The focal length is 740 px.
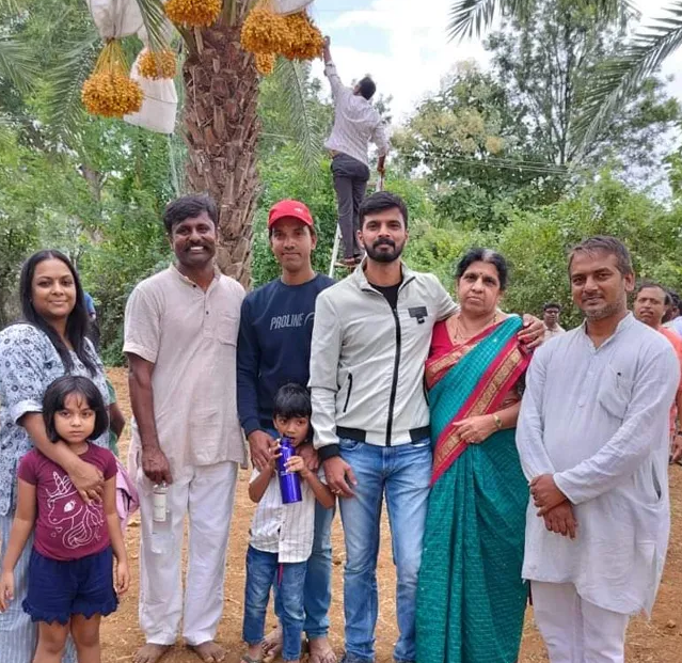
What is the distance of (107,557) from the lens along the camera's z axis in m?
2.84

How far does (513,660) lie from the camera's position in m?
3.01

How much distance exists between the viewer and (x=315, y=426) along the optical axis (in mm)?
3057

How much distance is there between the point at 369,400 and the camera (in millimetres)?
3037

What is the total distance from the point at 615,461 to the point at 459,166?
22227 millimetres

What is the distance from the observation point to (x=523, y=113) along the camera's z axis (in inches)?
1070

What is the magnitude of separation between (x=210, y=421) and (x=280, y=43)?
7.50 feet

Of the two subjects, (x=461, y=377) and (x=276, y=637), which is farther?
(x=276, y=637)

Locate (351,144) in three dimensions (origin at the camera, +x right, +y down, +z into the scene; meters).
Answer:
(0.10, -1.69, 6.80)

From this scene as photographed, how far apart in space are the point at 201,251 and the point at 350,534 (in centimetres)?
138

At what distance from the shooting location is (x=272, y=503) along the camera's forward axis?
10.6ft

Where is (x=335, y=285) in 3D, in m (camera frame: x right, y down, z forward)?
(-0.02, -0.19, 3.12)

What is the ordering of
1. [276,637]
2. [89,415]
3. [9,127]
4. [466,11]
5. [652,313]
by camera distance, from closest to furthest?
[89,415] → [276,637] → [652,313] → [466,11] → [9,127]

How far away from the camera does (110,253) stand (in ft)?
46.3

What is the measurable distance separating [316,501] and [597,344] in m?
1.38

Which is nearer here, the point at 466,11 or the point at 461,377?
the point at 461,377

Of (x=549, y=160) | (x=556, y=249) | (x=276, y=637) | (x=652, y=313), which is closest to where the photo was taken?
(x=276, y=637)

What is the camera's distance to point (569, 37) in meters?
26.6

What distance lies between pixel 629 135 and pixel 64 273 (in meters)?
26.6

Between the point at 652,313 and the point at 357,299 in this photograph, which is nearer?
the point at 357,299

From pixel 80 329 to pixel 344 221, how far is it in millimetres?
4658

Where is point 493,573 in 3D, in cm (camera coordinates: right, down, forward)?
(62, 98, 295)

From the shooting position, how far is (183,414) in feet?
10.9
